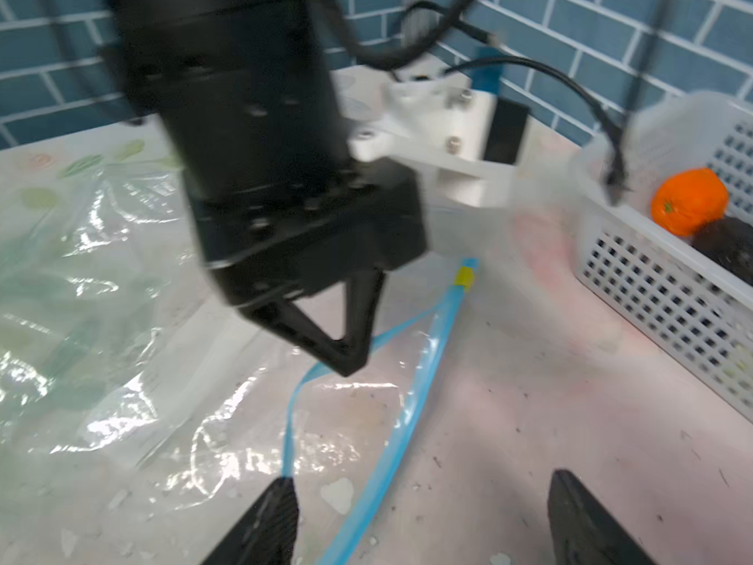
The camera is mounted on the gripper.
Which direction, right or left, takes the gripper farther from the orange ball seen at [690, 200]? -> left
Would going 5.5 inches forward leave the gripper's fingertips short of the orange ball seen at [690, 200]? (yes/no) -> yes
